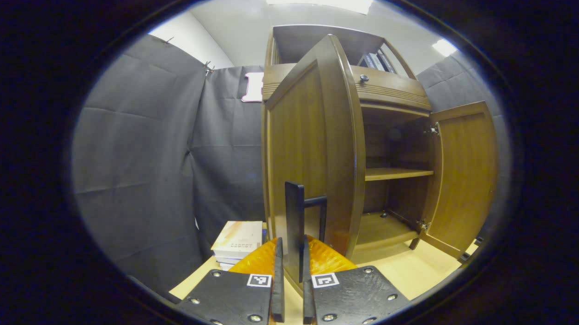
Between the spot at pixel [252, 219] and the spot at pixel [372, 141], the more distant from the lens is the spot at pixel [252, 219].
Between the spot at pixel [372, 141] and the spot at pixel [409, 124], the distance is 24.1 cm.
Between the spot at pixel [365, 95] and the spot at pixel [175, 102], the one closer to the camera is the spot at pixel [365, 95].
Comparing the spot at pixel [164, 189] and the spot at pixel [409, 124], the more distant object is the spot at pixel [164, 189].
